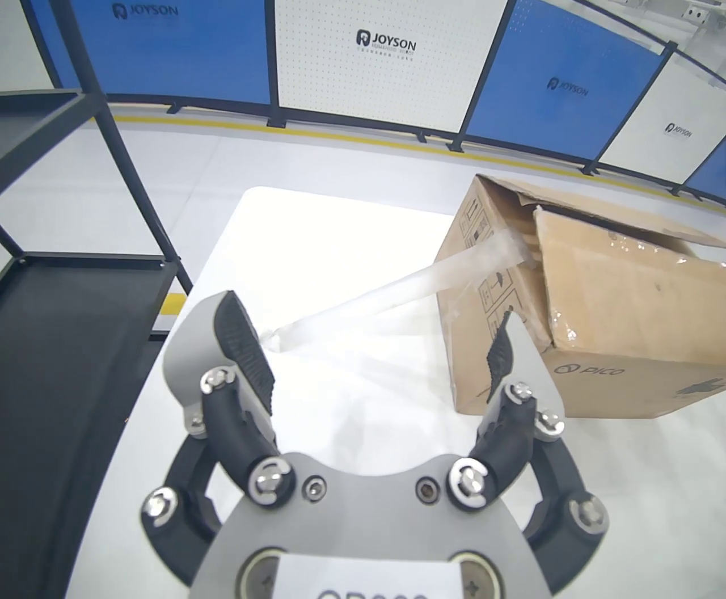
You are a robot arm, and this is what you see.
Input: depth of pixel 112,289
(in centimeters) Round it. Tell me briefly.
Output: 56 cm or so.
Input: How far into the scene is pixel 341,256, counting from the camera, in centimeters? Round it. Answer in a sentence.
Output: The camera is 44 cm from pixel 341,256.
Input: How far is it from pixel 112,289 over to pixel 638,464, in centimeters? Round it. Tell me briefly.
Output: Close to 96 cm.
